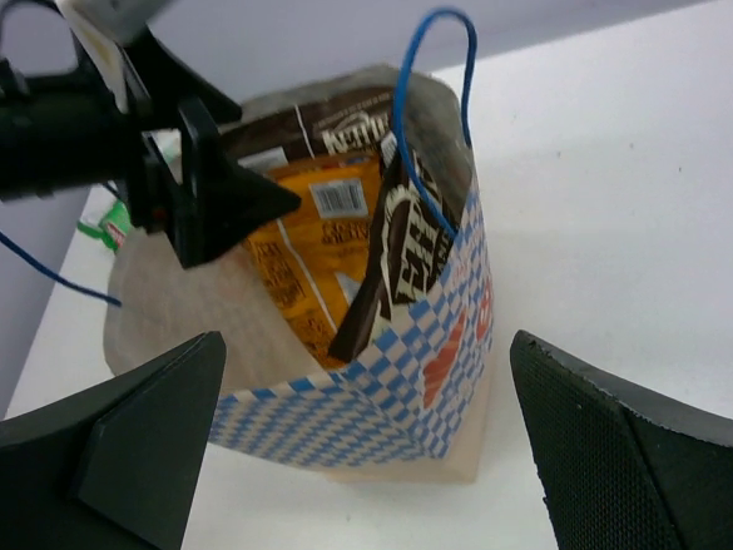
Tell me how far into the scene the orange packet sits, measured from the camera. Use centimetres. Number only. 42.0
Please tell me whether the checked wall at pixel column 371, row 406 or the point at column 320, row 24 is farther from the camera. point at column 320, row 24
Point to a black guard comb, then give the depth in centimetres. black guard comb not found
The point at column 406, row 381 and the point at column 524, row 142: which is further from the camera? point at column 524, row 142
